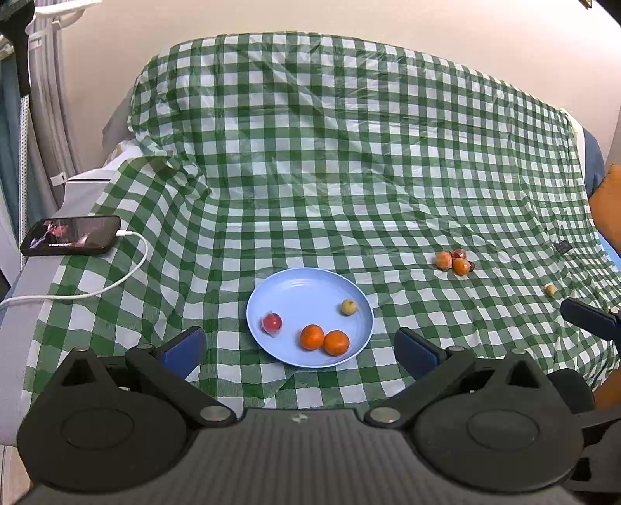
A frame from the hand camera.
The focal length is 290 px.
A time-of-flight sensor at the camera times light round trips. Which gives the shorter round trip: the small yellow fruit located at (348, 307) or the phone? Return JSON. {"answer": "the phone"}
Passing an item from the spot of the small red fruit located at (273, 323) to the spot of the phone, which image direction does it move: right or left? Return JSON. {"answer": "left"}
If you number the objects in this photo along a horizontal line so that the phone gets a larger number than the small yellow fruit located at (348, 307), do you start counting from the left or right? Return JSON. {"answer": "right"}
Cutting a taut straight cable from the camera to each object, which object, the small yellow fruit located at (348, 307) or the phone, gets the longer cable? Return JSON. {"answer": "the small yellow fruit"}
